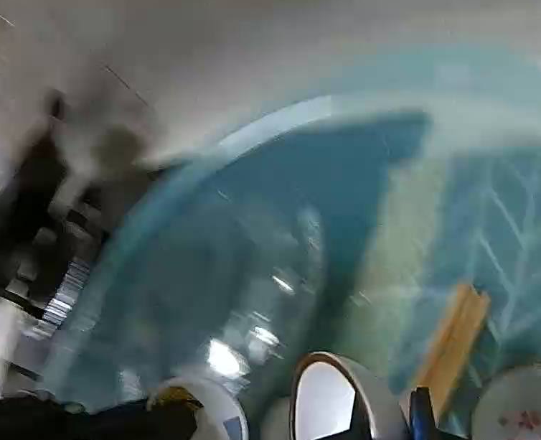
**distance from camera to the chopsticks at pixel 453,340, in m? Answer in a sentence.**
The chopsticks at pixel 453,340 is at a depth of 0.194m.

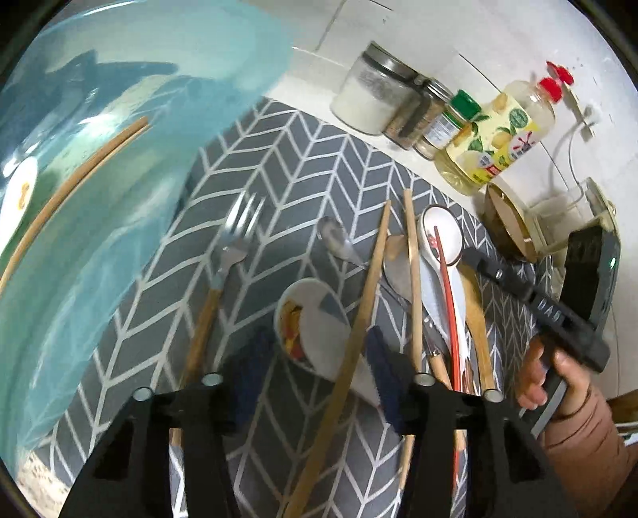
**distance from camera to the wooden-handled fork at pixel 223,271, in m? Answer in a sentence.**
The wooden-handled fork at pixel 223,271 is at a depth of 0.133m.

